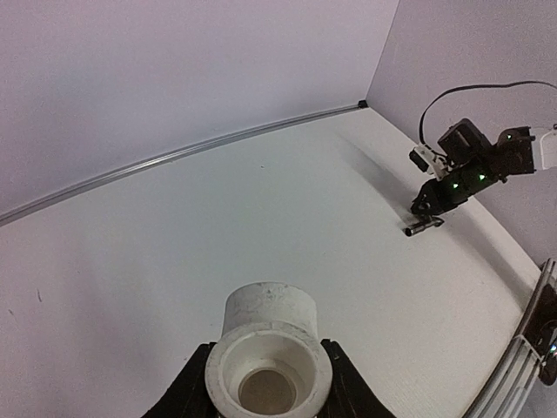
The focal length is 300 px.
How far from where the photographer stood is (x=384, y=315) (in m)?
0.43

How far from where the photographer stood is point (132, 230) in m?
0.47

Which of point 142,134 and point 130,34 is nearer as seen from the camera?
point 130,34

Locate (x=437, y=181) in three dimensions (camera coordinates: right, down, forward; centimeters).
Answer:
(31.5, -4.2, 50.1)

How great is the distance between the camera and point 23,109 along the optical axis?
0.37 meters

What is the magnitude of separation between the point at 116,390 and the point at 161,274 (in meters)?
0.19

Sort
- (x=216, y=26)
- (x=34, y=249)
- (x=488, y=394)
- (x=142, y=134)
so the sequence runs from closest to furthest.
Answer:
(x=488, y=394) → (x=34, y=249) → (x=216, y=26) → (x=142, y=134)

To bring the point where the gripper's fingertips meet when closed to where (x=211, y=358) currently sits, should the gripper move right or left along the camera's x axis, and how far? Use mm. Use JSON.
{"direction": "left", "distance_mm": 17}

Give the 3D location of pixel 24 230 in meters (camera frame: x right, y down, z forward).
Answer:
(-0.468, 0.051, 0.427)

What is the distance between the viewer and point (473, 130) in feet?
1.32

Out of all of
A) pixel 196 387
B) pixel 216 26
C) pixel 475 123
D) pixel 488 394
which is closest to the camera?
pixel 196 387

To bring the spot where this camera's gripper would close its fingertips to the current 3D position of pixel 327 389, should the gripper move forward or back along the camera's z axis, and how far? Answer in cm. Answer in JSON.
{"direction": "back", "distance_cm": 2.5}

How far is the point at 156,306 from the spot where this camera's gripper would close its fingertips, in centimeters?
35.8

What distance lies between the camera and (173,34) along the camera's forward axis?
452mm

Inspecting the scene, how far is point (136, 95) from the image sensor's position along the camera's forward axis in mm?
496

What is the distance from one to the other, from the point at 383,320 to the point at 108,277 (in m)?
0.44

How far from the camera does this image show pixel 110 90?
0.46 m

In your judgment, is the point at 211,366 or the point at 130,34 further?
the point at 130,34

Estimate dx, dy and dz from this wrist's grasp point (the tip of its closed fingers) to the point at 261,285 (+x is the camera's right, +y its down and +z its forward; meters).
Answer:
(-0.004, -0.020, 0.018)

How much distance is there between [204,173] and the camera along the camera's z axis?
58.1 cm

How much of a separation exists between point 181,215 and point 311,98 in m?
0.48

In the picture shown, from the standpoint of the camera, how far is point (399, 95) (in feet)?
2.62

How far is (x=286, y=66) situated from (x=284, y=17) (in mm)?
126

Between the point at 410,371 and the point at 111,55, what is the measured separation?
70.6 centimetres

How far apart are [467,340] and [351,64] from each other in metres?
0.74

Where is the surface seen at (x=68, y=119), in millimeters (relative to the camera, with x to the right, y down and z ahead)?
(-371, -153, 440)
